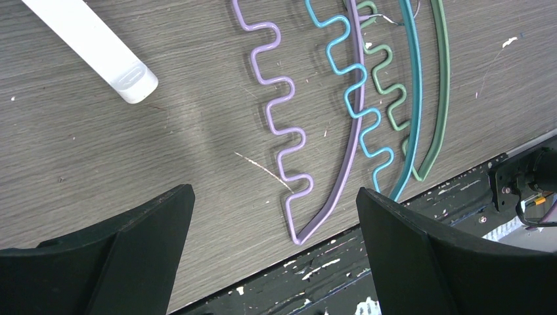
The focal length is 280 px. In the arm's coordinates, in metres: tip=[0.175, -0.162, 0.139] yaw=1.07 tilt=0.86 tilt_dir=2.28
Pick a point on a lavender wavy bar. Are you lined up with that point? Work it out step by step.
Lavender wavy bar: pixel (300, 237)
Where the gripper would land if lowered straight down: (224, 167)
Gap right in the image ≈ 0.078 m
Gap up in the image ≈ -0.077 m
Image right, in the arm's axes = (cos(yaw), sin(yaw)) = (cos(1.07), sin(1.07)) = (0.480, 0.877)
Image up, in the arm's axes = (-sin(yaw), cos(yaw)) = (-0.877, 0.480)
Move = gap right × image right + gap up × image up = 0.078 × (0.480, 0.877) + (-0.077) × (-0.877, 0.480) = (0.105, 0.031) m
Goal = tip + move = (0.175, -0.162) + (0.105, 0.031) = (0.280, -0.131) m
Distance to move = √(0.105² + 0.031²) = 0.109 m
Lined up (within 0.02 m)? 0.109 ≥ 0.02, so no
